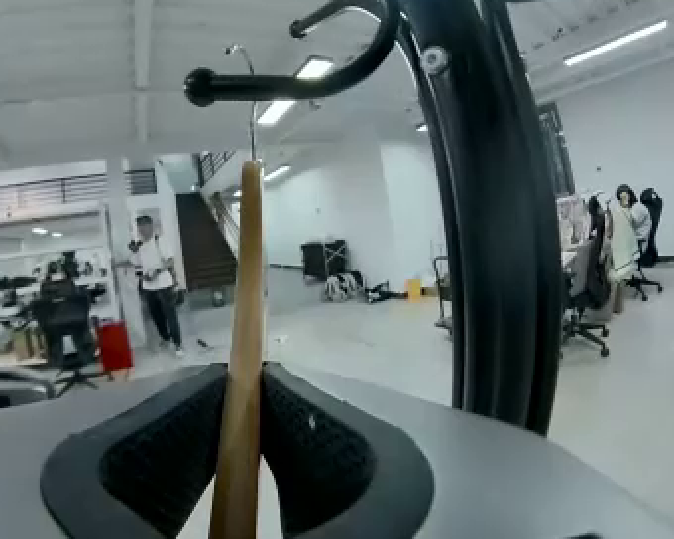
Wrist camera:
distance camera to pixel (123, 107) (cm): 238
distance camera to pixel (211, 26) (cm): 163
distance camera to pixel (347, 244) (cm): 512
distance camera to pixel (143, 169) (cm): 441
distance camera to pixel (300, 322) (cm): 417
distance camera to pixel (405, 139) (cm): 447
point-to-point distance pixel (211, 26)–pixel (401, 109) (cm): 337
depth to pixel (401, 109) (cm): 435
